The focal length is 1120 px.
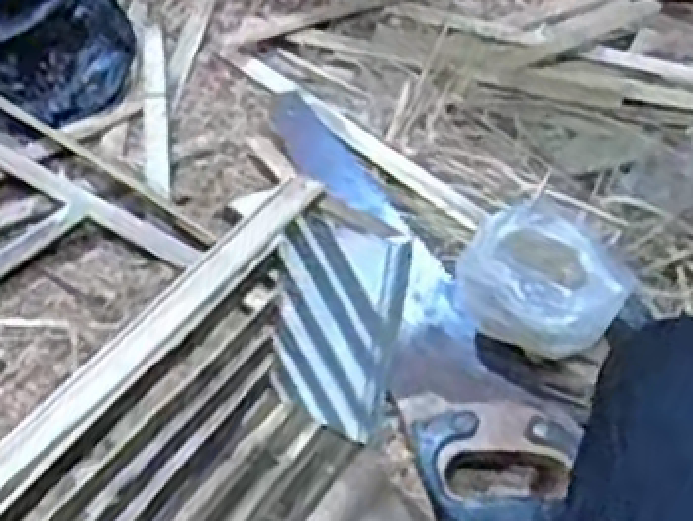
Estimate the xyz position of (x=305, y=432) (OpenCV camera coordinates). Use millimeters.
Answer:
(-30, 125, 826)

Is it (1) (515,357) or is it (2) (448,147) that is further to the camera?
(2) (448,147)

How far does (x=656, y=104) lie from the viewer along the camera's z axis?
1.140 metres

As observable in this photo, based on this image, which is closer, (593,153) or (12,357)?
(12,357)

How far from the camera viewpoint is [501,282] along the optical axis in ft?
2.783

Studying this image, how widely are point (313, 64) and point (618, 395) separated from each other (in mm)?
610

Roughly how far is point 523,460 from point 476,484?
44mm

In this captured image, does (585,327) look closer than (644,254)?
Yes

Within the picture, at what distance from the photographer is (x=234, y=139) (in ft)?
3.584

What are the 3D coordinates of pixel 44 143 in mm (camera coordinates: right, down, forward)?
(-286, -110, 1052)

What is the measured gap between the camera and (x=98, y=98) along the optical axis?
111.0 cm

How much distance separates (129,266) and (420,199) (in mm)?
269

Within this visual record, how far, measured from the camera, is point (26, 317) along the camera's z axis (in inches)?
35.67

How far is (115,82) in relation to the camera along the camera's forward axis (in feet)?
3.808

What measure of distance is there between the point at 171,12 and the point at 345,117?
268 millimetres

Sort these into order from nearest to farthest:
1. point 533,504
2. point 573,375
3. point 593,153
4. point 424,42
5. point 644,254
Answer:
point 533,504, point 573,375, point 644,254, point 593,153, point 424,42

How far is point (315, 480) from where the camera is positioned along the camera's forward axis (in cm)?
80.2

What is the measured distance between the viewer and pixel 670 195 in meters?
1.036

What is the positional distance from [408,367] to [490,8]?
544mm

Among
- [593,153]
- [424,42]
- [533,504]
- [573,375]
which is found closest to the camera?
[533,504]

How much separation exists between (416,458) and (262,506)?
11.9 centimetres

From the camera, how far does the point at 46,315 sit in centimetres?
90.9

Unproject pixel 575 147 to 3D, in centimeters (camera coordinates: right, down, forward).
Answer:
(22.2, -11.0, 109.4)
